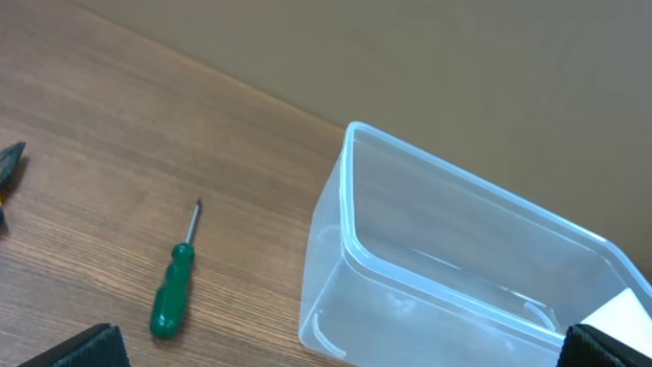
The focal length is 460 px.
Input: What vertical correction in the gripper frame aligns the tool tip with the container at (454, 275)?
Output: 20.4 centimetres down
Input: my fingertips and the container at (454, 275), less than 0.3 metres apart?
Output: no
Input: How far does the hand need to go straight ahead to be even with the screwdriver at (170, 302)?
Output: ~14.1 centimetres
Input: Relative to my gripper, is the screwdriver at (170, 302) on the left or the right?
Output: left
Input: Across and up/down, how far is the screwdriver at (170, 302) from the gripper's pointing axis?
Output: 10.4 centimetres to the left, 10.9 centimetres down
